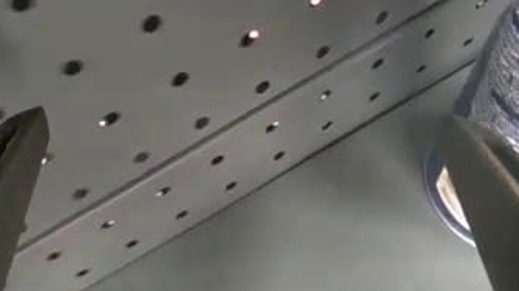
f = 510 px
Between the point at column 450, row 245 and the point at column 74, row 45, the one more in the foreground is the point at column 74, row 45.
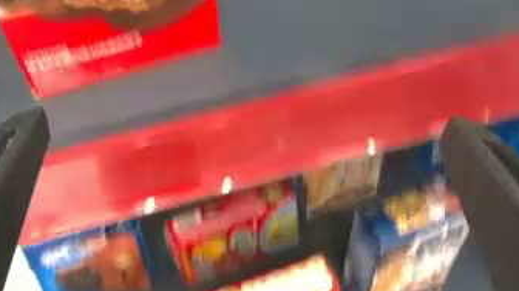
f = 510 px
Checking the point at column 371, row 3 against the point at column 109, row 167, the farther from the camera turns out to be the point at column 371, row 3.
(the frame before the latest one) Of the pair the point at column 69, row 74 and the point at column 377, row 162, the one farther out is the point at column 377, row 162.
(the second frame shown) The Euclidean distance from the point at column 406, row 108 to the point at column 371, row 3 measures 0.088 m.
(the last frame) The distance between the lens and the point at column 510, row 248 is 0.100 m.
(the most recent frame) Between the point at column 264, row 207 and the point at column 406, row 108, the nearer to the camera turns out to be the point at column 406, row 108.
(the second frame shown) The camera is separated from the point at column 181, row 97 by 0.267 m.
